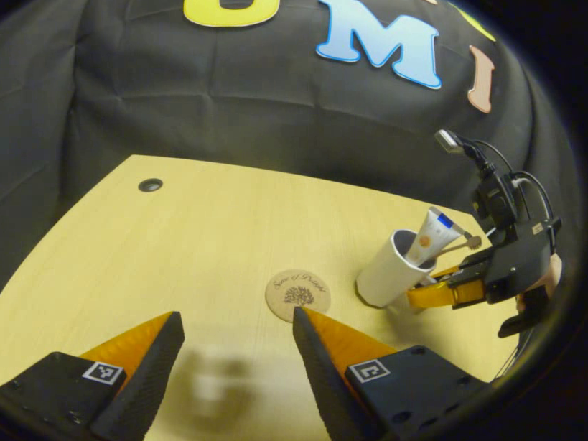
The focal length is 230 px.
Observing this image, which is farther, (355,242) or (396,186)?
(396,186)

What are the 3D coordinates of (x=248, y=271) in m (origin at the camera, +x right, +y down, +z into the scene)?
(-0.068, 0.092, 0.344)

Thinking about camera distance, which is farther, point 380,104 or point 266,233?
point 380,104

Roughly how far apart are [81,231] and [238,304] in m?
0.342

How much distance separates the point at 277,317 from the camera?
0.957 ft

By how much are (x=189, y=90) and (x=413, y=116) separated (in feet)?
2.509

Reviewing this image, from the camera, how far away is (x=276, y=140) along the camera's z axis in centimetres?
72.0

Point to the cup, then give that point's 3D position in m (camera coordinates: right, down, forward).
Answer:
[387, 276], at (0.137, 0.089, 0.298)

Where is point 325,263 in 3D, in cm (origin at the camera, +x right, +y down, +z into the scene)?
(5.8, 8.7, 39.8)

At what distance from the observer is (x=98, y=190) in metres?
0.396

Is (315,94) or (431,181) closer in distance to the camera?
(315,94)

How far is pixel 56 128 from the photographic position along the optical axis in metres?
0.420

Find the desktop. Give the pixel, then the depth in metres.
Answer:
(182, 240), 0.355 metres

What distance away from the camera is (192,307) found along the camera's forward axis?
0.873 feet

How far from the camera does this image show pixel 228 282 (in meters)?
0.317

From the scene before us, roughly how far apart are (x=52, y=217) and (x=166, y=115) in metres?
0.678

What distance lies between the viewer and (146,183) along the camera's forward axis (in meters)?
0.462

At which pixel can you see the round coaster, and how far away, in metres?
(297,295), 0.330 metres

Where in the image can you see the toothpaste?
[426,237]

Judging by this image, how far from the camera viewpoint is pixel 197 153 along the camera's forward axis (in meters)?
0.713

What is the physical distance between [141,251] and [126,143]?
625 mm
